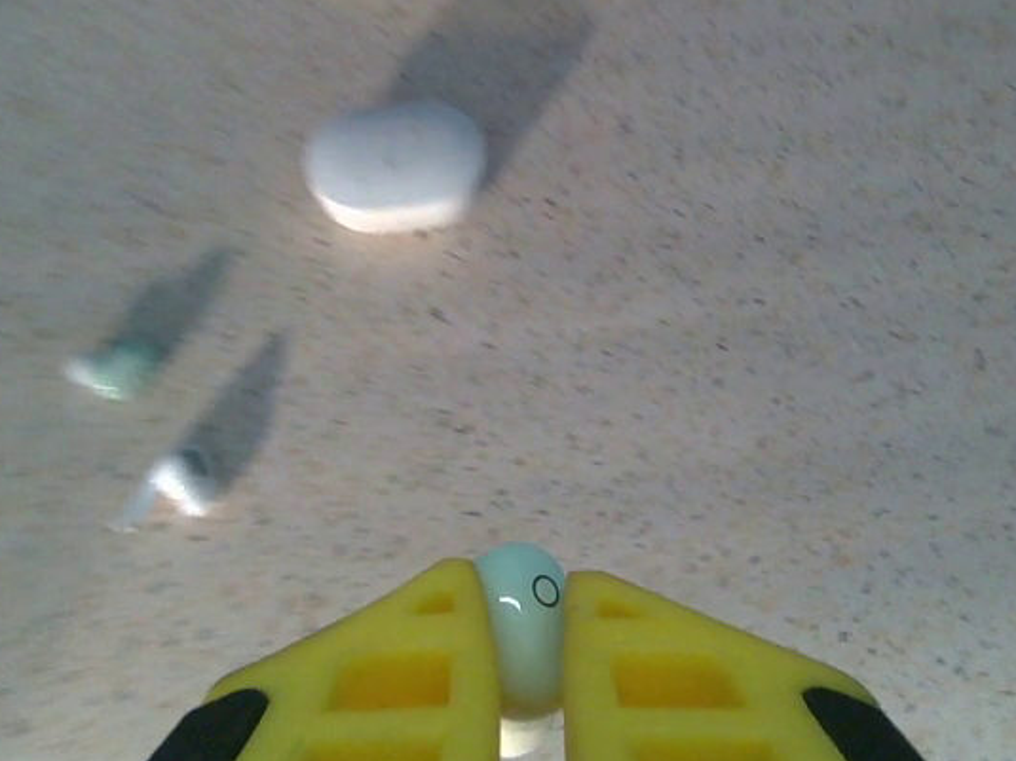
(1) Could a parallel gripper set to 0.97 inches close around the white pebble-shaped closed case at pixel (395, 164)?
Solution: No.
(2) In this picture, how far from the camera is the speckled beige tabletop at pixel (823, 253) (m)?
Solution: About 0.27 meters.
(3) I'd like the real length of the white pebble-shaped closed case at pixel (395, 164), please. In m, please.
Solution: About 0.06 meters.
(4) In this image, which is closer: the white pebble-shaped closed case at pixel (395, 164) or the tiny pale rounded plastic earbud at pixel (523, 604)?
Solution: The tiny pale rounded plastic earbud.
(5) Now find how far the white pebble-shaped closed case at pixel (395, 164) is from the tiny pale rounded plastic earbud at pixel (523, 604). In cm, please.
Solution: About 19 centimeters.
